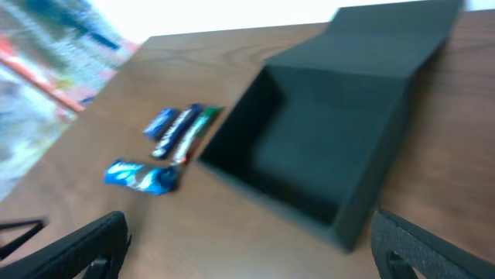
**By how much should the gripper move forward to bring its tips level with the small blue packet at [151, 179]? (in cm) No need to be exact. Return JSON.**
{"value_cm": 27}

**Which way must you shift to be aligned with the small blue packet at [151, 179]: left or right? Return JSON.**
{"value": "left"}

